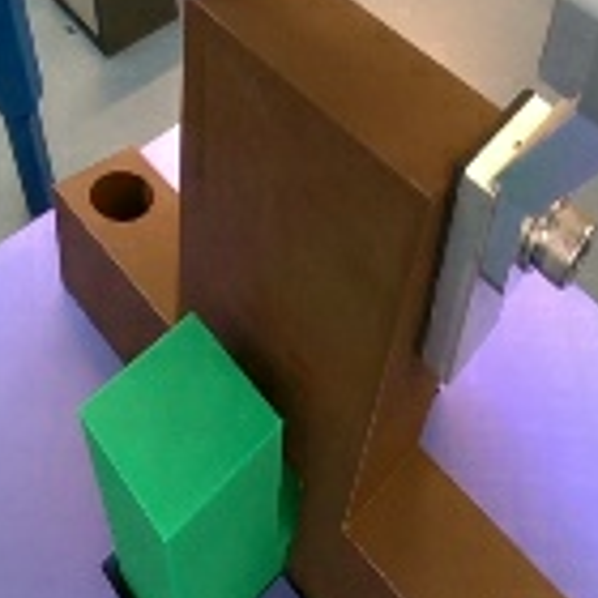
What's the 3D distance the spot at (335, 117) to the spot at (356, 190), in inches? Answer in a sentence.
The distance is about 0.4 inches.
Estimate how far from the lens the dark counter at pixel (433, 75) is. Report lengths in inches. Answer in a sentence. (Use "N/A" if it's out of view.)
N/A
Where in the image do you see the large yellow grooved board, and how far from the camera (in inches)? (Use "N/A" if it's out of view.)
N/A
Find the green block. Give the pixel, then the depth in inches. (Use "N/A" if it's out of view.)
(190, 471), 5.1 inches
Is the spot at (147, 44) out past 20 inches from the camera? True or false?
False
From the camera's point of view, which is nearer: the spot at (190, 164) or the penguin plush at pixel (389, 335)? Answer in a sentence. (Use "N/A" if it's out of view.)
N/A
